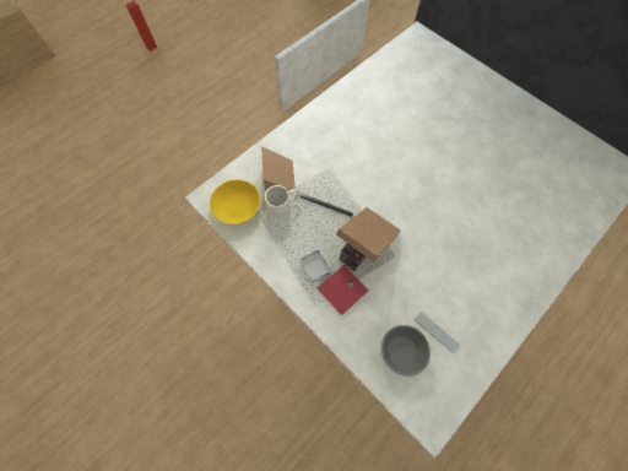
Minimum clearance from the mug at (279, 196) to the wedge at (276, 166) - 0.02 m
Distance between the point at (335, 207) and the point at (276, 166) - 0.21 m
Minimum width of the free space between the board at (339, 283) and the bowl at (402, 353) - 0.11 m
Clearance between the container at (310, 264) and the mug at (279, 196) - 0.14 m
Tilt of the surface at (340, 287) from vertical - 90°
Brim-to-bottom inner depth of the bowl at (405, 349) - 0.04 m
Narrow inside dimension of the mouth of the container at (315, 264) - 0.06 m
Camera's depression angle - 67°
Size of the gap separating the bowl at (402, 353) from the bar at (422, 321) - 0.03 m
